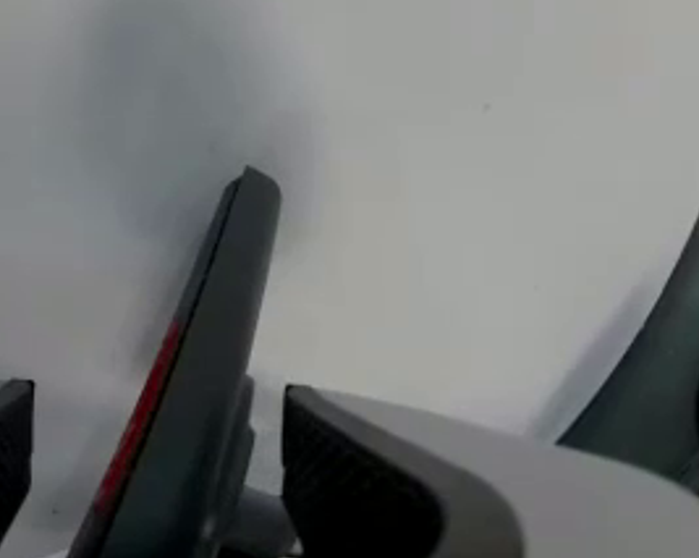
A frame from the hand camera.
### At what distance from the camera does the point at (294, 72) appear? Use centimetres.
20.6 cm

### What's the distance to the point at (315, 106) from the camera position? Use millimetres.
224 mm

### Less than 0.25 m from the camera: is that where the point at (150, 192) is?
yes

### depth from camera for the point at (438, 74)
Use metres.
0.265 m

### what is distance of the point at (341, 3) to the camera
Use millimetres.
203 mm

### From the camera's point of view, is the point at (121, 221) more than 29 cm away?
no

